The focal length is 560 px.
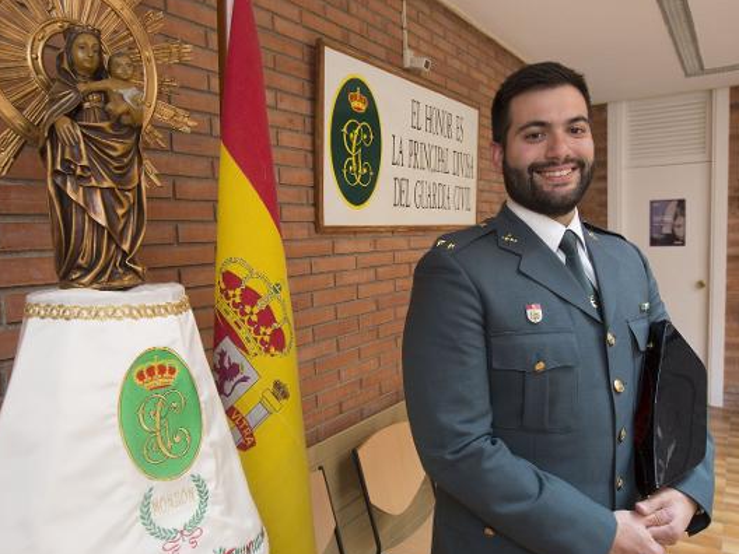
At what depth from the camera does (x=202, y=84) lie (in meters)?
1.70

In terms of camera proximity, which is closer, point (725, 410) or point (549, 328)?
point (549, 328)

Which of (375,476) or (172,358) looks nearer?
(172,358)

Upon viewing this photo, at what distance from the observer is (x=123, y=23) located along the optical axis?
107 cm

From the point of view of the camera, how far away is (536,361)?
3.55 ft

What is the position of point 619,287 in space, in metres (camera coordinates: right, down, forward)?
(0.54, 0.02, 1.22)

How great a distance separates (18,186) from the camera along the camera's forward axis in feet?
4.05

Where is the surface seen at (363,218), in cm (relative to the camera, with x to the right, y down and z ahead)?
(-3, -25, 242)

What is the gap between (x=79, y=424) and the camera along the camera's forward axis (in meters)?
0.84

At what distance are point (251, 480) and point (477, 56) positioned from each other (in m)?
3.00

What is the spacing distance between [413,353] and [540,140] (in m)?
0.50

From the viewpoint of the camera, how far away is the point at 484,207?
3719 millimetres

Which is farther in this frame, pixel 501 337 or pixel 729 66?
pixel 729 66

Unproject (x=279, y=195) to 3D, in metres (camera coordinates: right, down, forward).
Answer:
(-0.33, -0.29, 2.01)

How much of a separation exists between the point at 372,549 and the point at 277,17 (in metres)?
2.22

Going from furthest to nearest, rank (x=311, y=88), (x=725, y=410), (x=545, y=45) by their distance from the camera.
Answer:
(x=725, y=410) → (x=545, y=45) → (x=311, y=88)

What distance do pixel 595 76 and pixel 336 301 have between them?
347 centimetres

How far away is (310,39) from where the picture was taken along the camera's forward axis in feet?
7.03

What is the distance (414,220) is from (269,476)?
1705mm

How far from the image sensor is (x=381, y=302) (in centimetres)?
263

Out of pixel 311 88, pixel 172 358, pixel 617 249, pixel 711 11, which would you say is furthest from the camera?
pixel 711 11

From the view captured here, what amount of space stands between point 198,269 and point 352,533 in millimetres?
1375

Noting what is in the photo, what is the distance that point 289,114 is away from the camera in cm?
206
